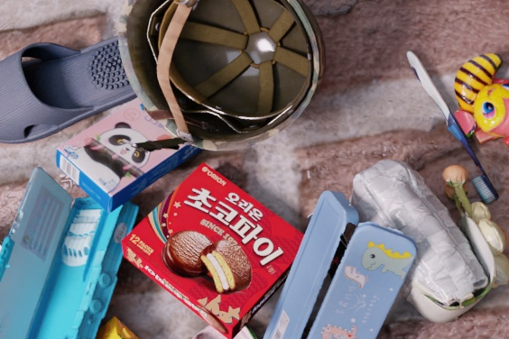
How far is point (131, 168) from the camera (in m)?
0.902
